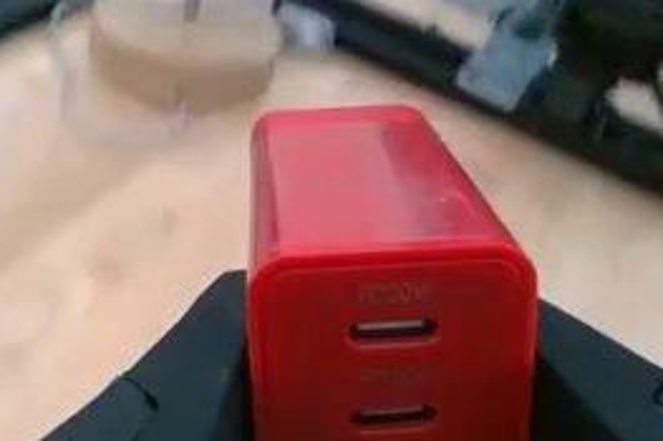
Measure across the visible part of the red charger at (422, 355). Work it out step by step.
Actual size ≈ 2.7 cm
Endpoints: (250, 355), (533, 355)
Size in the image = 533 - 250 = 283 px
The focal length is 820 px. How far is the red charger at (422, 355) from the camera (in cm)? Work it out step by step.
Depth = focal length × actual size / size in the image = 820 × 2.7 / 283 = 7.8 cm
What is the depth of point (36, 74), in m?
0.56
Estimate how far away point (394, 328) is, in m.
0.08
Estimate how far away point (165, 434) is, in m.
0.07
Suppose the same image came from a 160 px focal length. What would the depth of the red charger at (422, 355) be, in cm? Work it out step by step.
Depth = focal length × actual size / size in the image = 160 × 2.7 / 283 = 1.5 cm
